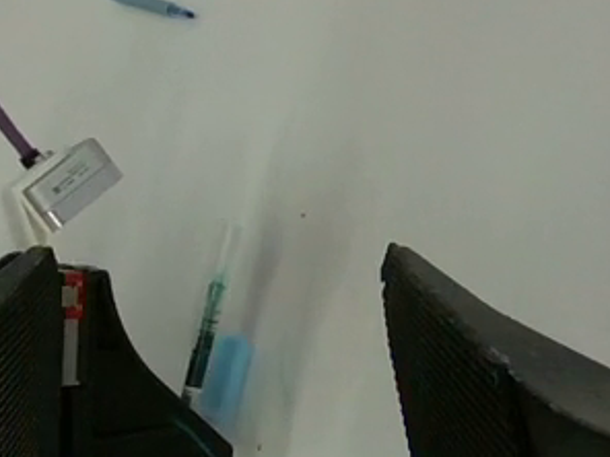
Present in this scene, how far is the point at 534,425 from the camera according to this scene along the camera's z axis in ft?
0.27

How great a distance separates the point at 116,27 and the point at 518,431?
62.0cm

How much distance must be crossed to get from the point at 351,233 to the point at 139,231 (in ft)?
0.51

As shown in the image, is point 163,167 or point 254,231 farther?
point 163,167

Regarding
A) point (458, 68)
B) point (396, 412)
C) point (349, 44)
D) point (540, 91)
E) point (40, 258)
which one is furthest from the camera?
point (349, 44)

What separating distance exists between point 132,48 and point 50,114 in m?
0.09

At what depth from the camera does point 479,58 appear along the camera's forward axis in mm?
485

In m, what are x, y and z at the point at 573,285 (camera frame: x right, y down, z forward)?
(0.129, 0.026, 0.407)

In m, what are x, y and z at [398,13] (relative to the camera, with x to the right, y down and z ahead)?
(0.061, -0.142, 0.526)

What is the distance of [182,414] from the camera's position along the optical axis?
1.265ft

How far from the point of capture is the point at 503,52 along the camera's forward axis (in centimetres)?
47.9

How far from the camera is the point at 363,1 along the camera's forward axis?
54.4 cm

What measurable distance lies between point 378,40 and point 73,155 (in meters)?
0.25

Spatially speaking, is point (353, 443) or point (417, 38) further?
point (417, 38)

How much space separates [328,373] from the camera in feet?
1.45

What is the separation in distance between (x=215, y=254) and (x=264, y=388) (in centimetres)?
9.5

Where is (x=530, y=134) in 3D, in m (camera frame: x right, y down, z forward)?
(0.122, -0.052, 0.450)

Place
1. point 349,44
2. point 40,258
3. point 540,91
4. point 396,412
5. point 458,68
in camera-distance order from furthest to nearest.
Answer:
point 349,44 → point 458,68 → point 540,91 → point 396,412 → point 40,258

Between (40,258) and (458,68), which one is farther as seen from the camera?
(458,68)

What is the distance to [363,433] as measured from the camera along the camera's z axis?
0.42 meters

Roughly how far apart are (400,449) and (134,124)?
31.1 cm

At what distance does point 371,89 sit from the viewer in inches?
20.01

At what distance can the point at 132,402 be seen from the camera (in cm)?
37.1
